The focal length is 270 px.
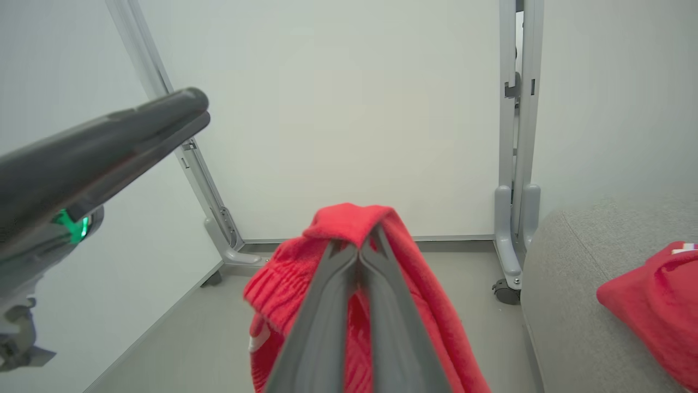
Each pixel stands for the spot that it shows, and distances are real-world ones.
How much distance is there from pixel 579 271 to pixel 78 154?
47.3 centimetres

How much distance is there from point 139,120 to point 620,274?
44.4 centimetres

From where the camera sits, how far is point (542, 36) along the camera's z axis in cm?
55.9

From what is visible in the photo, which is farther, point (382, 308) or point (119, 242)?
point (119, 242)

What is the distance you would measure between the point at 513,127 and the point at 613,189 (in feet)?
0.949

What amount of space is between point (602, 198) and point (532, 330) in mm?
244

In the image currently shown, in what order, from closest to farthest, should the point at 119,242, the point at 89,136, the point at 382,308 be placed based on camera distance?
the point at 382,308 < the point at 89,136 < the point at 119,242

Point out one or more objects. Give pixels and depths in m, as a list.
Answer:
- red cloth (349,218): 0.100 m

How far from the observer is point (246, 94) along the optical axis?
0.810 m

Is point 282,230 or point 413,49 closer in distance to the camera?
point 413,49

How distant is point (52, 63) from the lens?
57.4 centimetres

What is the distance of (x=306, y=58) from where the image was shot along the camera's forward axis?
71.6 cm

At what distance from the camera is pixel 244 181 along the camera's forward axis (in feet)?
3.156

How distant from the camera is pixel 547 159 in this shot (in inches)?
26.07

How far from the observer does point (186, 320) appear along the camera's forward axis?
867mm

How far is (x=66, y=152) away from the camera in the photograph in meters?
0.086

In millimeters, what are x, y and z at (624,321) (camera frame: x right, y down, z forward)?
(254, 116, 232)

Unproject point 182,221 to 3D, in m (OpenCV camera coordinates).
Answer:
(-0.528, 0.085, 0.850)
